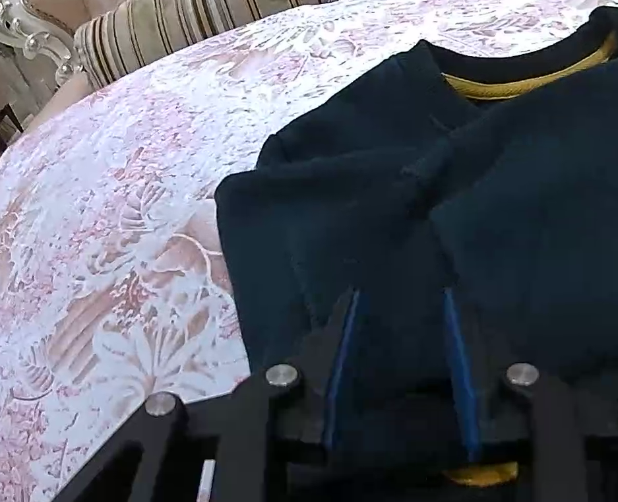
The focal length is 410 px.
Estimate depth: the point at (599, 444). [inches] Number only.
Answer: 2.2
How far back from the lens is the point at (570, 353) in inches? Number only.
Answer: 3.9
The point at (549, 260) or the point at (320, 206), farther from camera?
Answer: point at (320, 206)
